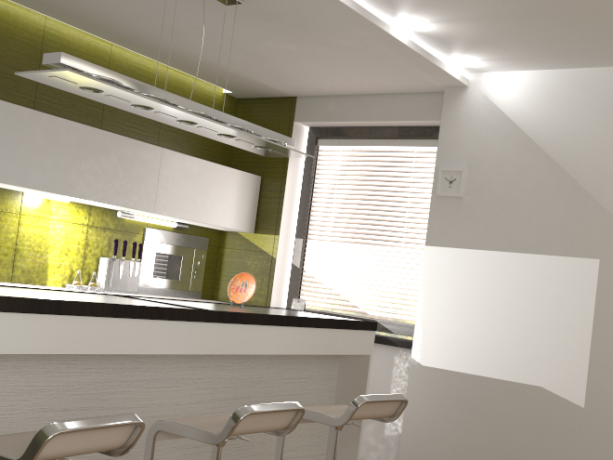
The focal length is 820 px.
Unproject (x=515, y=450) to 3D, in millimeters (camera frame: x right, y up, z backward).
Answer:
(1229, -1291, -4784)

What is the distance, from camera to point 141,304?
136 inches

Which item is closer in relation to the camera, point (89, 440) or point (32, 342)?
point (89, 440)

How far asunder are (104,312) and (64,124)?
1.95 metres

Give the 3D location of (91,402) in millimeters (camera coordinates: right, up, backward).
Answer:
(-885, -711, -3350)

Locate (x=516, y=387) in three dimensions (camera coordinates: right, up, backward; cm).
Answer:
(124, -93, -483)

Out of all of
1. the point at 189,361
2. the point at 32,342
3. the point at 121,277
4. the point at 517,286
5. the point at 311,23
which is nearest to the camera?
the point at 32,342

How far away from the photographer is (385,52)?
475 centimetres

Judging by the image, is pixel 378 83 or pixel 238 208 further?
pixel 238 208

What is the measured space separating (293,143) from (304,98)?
66.2 inches

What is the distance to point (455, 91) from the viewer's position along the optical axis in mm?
5310

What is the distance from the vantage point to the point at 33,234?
4.99 metres

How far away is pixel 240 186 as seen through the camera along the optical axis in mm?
6038

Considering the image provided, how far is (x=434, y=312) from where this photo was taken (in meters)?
5.19

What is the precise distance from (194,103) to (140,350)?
1.22 meters

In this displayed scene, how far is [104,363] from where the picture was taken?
11.1 ft

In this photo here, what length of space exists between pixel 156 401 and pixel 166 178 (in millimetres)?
2091

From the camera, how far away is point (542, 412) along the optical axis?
473 cm

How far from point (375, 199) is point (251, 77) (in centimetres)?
122

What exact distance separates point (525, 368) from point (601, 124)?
147cm

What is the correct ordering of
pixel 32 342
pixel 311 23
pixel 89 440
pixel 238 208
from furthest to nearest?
1. pixel 238 208
2. pixel 311 23
3. pixel 32 342
4. pixel 89 440

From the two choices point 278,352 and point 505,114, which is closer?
point 278,352

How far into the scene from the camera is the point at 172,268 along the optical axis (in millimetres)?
5970
